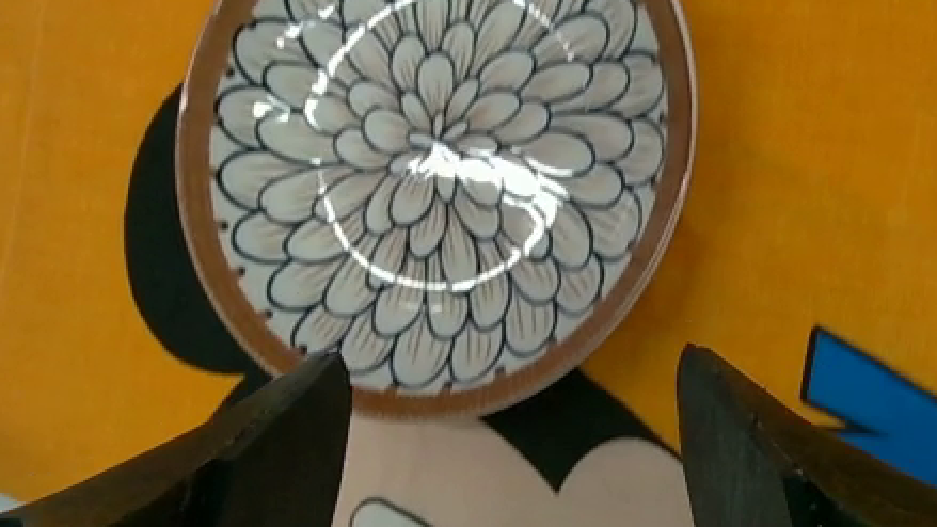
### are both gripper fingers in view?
Yes, both are

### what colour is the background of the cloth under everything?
Orange-yellow

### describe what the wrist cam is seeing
A round, glossy plate with a layered petal pattern and a brown rim lies on a brightly coloured cartoon-print cloth. Two dark gripper fingers come in from the bottom left and bottom right. The plate is cut off slightly at the top of the frame.

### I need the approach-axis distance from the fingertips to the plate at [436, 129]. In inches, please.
6.4 inches ahead.

